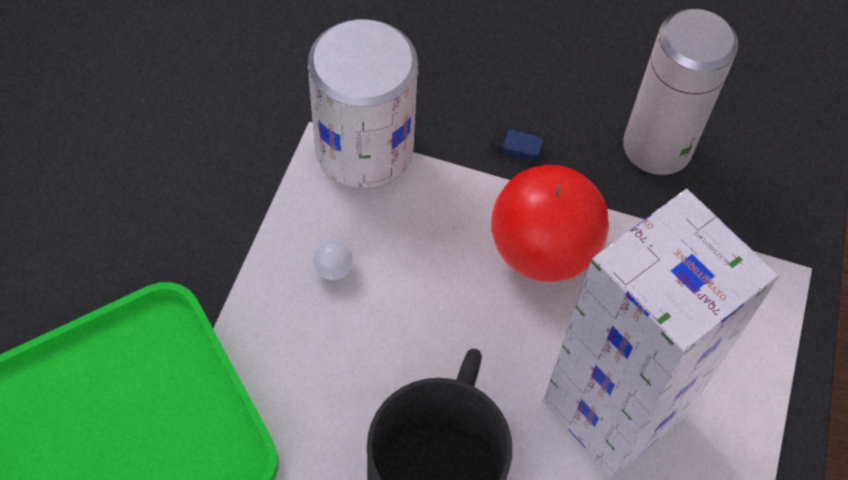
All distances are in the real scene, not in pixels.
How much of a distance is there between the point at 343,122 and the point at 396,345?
156 millimetres

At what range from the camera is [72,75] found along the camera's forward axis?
884mm

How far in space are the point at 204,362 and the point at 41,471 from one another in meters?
0.123

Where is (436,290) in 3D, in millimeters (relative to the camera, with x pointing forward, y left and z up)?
(801, -9, -36)

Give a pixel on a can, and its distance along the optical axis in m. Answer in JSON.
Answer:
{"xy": [363, 102], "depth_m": 0.747}

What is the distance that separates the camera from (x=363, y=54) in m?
0.764

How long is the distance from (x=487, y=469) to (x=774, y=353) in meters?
0.220

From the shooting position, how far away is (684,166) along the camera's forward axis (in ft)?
2.806

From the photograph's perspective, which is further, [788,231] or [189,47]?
[189,47]

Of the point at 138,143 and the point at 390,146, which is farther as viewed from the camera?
the point at 138,143

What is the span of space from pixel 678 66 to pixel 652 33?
18.8cm

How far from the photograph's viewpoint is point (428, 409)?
0.718 meters

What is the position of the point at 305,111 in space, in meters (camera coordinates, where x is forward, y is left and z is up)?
(0.875, 0.091, 0.099)

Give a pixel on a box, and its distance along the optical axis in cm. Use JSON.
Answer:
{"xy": [653, 329], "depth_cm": 57.7}

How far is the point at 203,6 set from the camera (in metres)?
0.923

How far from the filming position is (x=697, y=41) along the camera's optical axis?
2.463 feet

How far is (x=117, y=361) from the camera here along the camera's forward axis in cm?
76.2

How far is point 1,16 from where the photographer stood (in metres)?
0.910

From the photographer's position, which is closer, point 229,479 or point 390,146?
point 229,479
